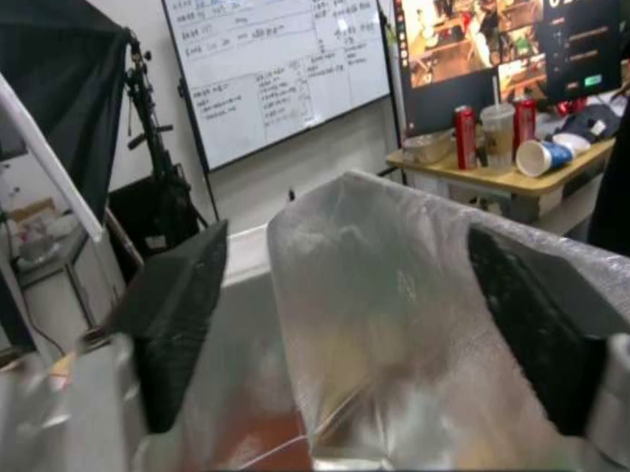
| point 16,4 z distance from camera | 87.7 cm |
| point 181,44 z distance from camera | 206.5 cm |
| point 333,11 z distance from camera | 237.7 cm |
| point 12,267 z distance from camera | 139.3 cm |
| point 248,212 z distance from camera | 258.6 cm |
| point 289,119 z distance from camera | 239.6 cm |
